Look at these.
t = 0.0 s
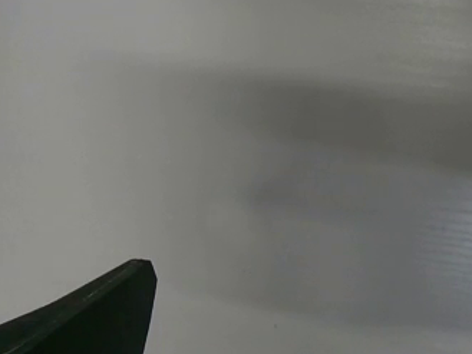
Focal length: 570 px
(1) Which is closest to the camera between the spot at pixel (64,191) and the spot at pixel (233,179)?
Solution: spot at pixel (233,179)
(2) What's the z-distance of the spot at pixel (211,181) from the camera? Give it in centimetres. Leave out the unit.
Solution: 21.9
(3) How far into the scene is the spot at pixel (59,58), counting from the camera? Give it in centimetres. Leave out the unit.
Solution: 23.0
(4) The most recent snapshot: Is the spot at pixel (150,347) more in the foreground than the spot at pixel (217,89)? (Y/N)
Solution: N
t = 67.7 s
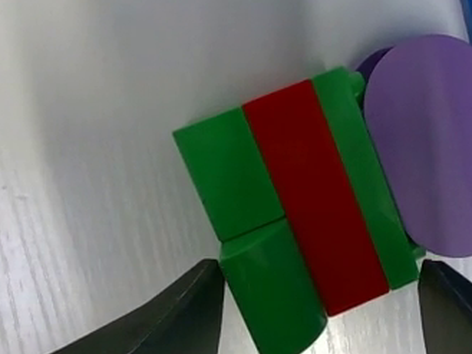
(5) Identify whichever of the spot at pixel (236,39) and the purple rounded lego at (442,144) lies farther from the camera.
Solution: spot at pixel (236,39)
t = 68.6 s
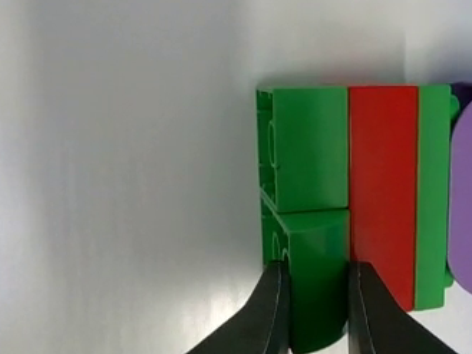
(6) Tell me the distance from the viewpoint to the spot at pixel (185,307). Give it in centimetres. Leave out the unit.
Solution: 17.9
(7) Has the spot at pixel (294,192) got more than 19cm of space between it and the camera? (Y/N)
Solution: N
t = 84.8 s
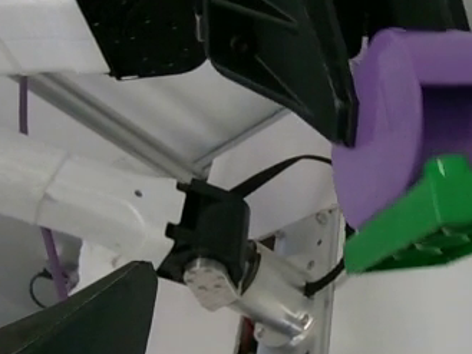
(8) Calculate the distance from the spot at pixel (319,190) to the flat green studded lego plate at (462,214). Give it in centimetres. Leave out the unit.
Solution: 53.1
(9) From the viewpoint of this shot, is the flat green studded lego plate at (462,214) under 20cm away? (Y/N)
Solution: Y
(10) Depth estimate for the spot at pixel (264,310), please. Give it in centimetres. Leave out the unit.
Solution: 51.4
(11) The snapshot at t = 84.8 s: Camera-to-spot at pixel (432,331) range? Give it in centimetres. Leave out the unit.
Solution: 41.8
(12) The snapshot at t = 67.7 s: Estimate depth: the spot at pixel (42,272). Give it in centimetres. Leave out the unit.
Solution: 18.4
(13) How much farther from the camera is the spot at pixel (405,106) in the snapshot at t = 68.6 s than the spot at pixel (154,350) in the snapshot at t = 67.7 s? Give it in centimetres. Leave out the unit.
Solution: 5.3
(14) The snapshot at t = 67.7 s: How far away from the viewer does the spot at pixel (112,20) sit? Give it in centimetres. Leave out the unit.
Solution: 17.3
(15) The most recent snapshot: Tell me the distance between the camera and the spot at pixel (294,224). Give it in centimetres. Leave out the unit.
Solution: 61.9
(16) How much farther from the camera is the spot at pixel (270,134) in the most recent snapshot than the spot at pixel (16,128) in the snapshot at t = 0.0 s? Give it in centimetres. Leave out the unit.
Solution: 54.0
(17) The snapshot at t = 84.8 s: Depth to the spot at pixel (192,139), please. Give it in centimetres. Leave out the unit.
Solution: 91.7
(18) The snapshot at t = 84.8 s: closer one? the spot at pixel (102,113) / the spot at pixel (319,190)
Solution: spot at pixel (319,190)
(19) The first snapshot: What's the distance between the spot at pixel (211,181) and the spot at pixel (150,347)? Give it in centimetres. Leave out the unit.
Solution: 9.1
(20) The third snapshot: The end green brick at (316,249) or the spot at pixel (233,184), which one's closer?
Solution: end green brick at (316,249)
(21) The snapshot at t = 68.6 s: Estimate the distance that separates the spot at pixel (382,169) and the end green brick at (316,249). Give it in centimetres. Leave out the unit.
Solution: 2.8
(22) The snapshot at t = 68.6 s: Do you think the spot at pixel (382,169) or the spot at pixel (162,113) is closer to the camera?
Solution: spot at pixel (382,169)
